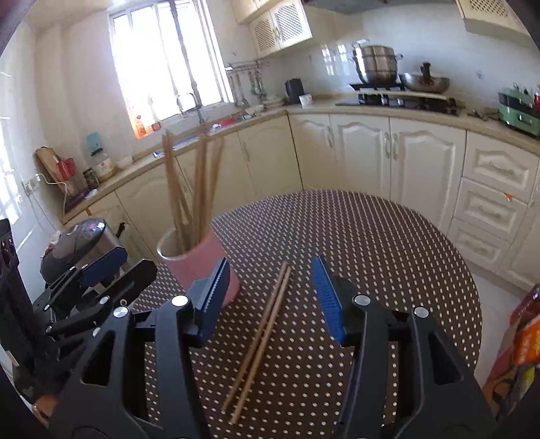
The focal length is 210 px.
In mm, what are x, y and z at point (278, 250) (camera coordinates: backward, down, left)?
(-343, 65, -11)

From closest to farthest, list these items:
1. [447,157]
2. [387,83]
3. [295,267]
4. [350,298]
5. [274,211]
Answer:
[350,298] → [295,267] → [274,211] → [447,157] → [387,83]

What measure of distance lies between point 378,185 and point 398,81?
66.1 cm

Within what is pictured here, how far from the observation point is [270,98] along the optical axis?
5.612 feet

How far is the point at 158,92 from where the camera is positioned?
4.450ft

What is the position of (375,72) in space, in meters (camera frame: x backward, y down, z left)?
(-0.876, -0.772, -0.582)

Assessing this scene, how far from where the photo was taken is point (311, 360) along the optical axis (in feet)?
0.58

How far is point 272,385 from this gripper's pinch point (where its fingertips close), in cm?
14.9

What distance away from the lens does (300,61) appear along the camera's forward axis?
159.1 cm

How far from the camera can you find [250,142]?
130.0 cm

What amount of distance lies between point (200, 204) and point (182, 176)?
0.98m

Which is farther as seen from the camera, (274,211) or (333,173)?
(333,173)

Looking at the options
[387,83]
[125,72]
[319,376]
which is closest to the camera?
[319,376]

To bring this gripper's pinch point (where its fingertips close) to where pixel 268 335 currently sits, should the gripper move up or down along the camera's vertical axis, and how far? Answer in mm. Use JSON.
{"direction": "down", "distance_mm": 110}

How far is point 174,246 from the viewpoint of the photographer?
0.879 ft

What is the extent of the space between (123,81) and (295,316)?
1.88 meters

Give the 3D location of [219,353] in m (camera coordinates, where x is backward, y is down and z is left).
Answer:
(-0.206, 0.173, 0.063)

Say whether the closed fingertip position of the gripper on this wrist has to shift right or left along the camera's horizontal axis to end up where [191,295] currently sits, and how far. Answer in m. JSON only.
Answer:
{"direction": "left", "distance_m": 0.038}

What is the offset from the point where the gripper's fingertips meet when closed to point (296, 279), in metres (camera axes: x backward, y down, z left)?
(-0.154, 0.061, -0.035)

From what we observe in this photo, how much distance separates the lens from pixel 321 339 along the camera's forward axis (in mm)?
199

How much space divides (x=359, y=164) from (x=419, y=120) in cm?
47.5

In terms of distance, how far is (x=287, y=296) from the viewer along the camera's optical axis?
0.26 metres

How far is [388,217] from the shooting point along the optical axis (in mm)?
334

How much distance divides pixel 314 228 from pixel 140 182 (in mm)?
1031

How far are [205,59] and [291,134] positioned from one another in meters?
1.11

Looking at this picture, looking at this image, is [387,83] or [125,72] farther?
[125,72]

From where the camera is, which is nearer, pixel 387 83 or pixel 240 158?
pixel 387 83
